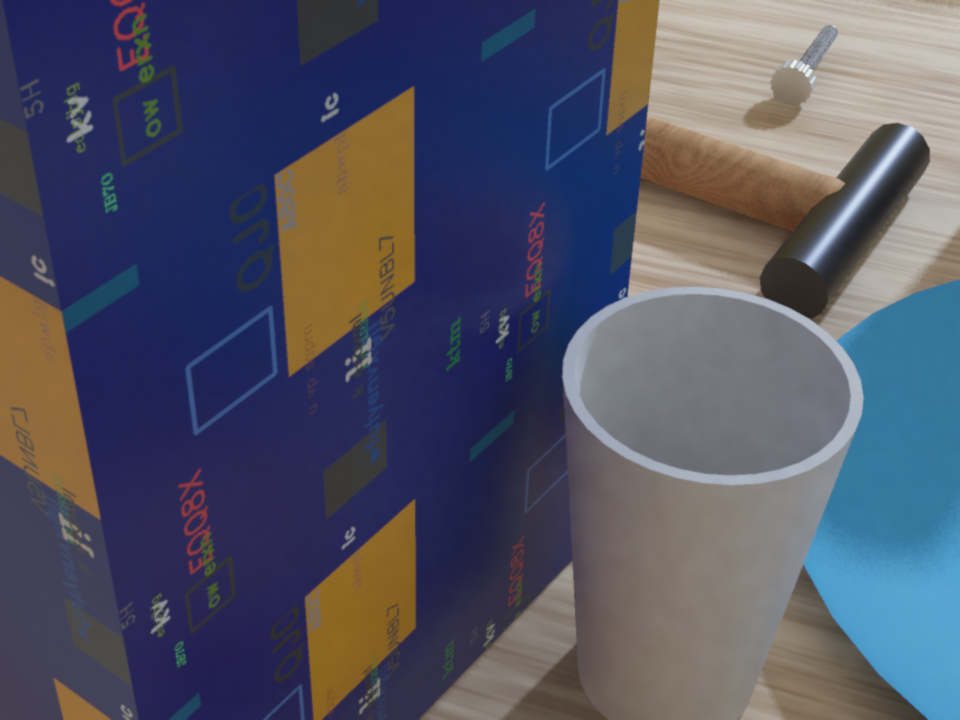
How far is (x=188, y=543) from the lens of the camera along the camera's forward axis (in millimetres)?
313

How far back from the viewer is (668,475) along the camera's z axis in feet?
1.190

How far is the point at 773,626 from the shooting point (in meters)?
0.419

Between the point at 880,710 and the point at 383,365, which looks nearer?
the point at 383,365

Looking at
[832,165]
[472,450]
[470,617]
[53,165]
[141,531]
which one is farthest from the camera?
[832,165]

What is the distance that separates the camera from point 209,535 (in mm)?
318

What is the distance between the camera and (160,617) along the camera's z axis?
31.6 centimetres

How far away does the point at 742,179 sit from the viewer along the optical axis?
2.036 feet

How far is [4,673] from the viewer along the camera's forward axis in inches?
14.18

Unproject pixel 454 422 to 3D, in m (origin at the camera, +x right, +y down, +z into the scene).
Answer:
(-0.006, 0.015, 0.387)

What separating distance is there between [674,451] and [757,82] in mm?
321

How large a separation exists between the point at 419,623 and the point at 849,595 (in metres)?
0.133

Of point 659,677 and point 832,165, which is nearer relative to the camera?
point 659,677

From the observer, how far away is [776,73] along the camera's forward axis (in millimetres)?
696

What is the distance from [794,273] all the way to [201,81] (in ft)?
1.161

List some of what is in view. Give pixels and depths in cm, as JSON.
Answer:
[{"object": "bolt", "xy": [800, 75], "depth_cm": 69.1}]

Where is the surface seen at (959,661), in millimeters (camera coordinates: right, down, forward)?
(137, 86, 452)

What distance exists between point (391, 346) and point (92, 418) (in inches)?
3.48
